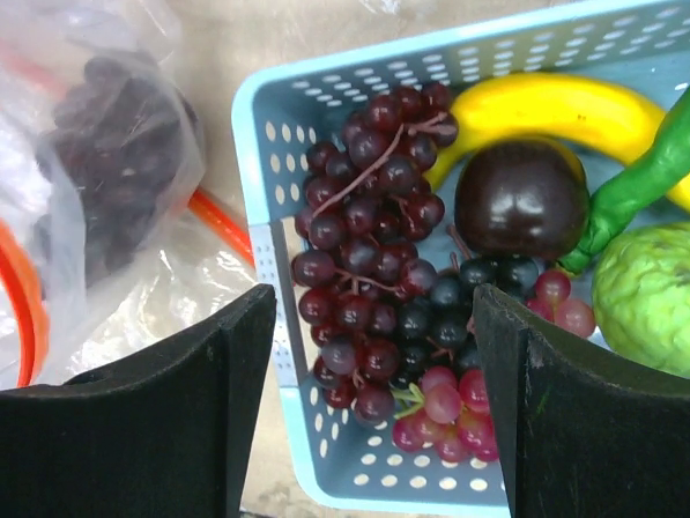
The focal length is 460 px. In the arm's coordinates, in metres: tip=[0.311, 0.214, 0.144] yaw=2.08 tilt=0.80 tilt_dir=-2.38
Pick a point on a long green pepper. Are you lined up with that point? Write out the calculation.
Long green pepper: at (665, 160)
Where the gripper would land, going straight down: (413, 259)
Gap right in the picture ~ 0.106 m
Gap up in the picture ~ 0.046 m
Picture right, in the arm's axes = (cos(yaw), sin(yaw)) = (cos(2.08), sin(2.08)) = (-0.487, 0.873)
Picture up, in the arm's axes = (-sin(yaw), cos(yaw)) = (-0.873, -0.487)
Move = gap right * picture right + gap up * picture up = 0.106 * (-0.487, 0.873) + 0.046 * (-0.873, -0.487) = (-0.092, 0.070) m
Goal = tip + move = (0.311, 0.214) + (-0.092, 0.070) = (0.219, 0.284) m
Length of the move = sqrt((-0.092)**2 + 0.070**2) = 0.116 m
Lined up (within 0.02 m)? 0.116 >= 0.02, so no
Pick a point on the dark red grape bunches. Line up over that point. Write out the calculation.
Dark red grape bunches: at (370, 253)
Where the gripper would land, going straight down: (413, 259)
Gap right in the picture ~ -0.020 m
Gap up in the picture ~ 0.004 m
Picture right, in the arm's axes = (cos(yaw), sin(yaw)) = (cos(2.08), sin(2.08)) = (-0.487, 0.873)
Picture up, in the arm's axes = (-sin(yaw), cos(yaw)) = (-0.873, -0.487)
Move = gap right * picture right + gap up * picture up = -0.020 * (-0.487, 0.873) + 0.004 * (-0.873, -0.487) = (0.006, -0.019) m
Goal = tip + move = (0.311, 0.214) + (0.006, -0.019) = (0.317, 0.195) m
Length of the move = sqrt(0.006**2 + (-0.019)**2) = 0.01992 m
Lined up to begin with (within 0.02 m)? 0.01992 < 0.02, so yes
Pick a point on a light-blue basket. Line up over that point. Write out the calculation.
Light-blue basket: at (264, 266)
Where the gripper would land, going straight down: (413, 259)
Gap right in the picture ~ -0.064 m
Gap up in the picture ~ -0.001 m
Picture right, in the arm's axes = (cos(yaw), sin(yaw)) = (cos(2.08), sin(2.08)) = (-0.487, 0.873)
Picture up, in the arm's axes = (-sin(yaw), cos(yaw)) = (-0.873, -0.487)
Move = gap right * picture right + gap up * picture up = -0.064 * (-0.487, 0.873) + (-0.001) * (-0.873, -0.487) = (0.032, -0.055) m
Goal = tip + move = (0.311, 0.214) + (0.032, -0.055) = (0.343, 0.159) m
Length of the move = sqrt(0.032**2 + (-0.055)**2) = 0.064 m
Lined up to begin with (within 0.02 m)? 0.064 >= 0.02, so no
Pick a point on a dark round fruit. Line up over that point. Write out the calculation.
Dark round fruit: at (520, 200)
Where the gripper would land, going straight down: (413, 259)
Gap right in the picture ~ 0.048 m
Gap up in the picture ~ 0.029 m
Picture right, in the arm's axes = (cos(yaw), sin(yaw)) = (cos(2.08), sin(2.08)) = (-0.487, 0.873)
Picture up, in the arm's axes = (-sin(yaw), cos(yaw)) = (-0.873, -0.487)
Move = gap right * picture right + gap up * picture up = 0.048 * (-0.487, 0.873) + 0.029 * (-0.873, -0.487) = (-0.049, 0.028) m
Goal = tip + move = (0.311, 0.214) + (-0.049, 0.028) = (0.262, 0.242) m
Length of the move = sqrt((-0.049)**2 + 0.028**2) = 0.056 m
Lined up to begin with (within 0.02 m)? 0.056 >= 0.02, so no
